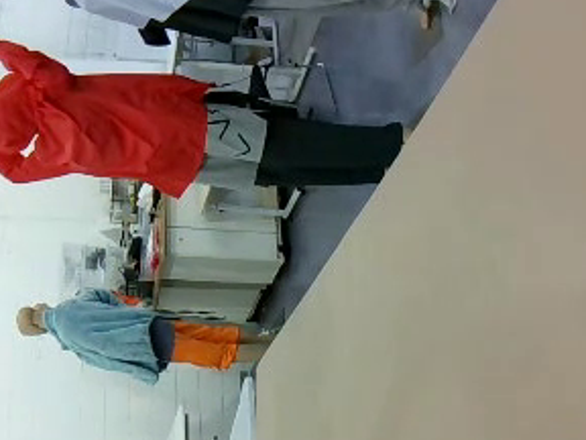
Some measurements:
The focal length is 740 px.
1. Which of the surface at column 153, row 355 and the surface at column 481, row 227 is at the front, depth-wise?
the surface at column 481, row 227
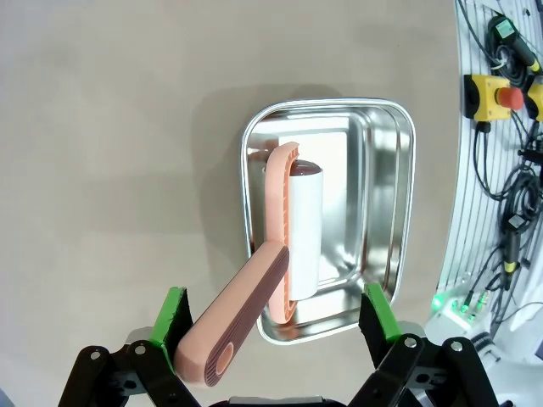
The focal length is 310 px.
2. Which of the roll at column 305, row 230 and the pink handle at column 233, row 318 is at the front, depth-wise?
the pink handle
